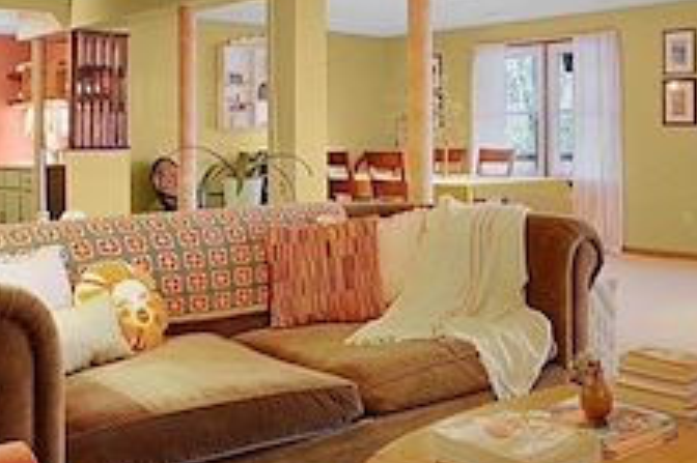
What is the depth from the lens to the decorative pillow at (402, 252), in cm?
363.9
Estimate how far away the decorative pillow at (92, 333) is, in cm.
279.6
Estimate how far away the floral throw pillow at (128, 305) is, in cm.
304.1
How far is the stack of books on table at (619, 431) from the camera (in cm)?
222.9
